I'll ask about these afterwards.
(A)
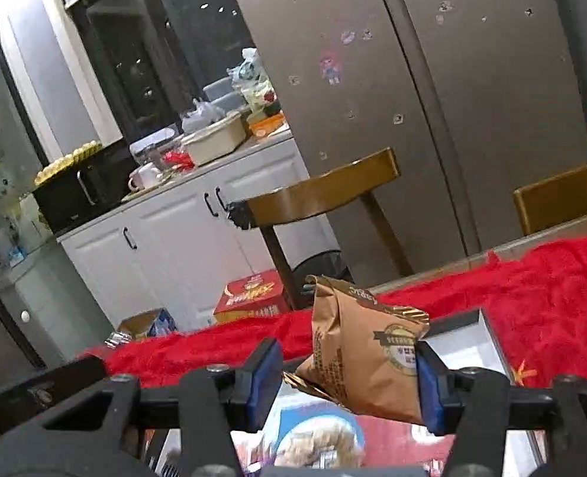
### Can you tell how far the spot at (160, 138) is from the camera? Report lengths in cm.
roughly 211.8 cm

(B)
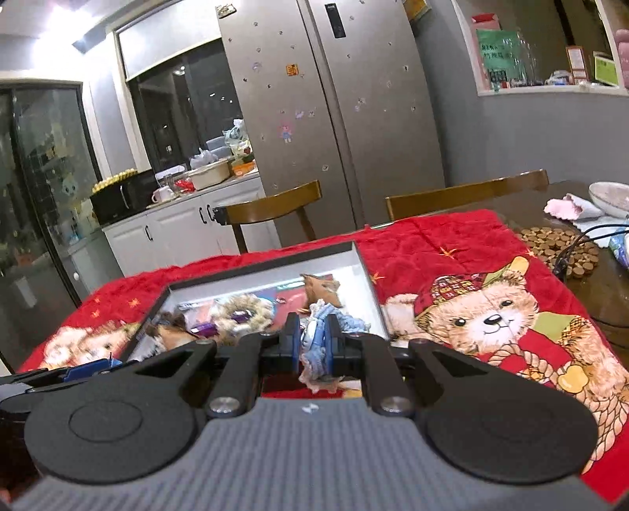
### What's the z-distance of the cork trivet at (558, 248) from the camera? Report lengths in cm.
roughly 33.1 cm

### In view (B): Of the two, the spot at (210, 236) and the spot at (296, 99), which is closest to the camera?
the spot at (296, 99)

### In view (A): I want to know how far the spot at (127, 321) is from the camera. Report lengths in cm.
roughly 220.2 cm

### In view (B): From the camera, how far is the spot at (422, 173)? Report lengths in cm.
roughly 138.9 cm

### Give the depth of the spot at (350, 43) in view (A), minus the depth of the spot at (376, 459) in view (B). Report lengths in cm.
115.4 cm

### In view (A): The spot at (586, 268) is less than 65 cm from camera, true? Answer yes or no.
yes

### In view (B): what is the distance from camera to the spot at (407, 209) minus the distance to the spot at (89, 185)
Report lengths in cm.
roughly -121.9 cm

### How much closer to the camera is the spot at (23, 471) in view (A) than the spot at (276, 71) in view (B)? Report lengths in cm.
113.8 cm

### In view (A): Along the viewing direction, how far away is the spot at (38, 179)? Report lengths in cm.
roughly 197.1 cm

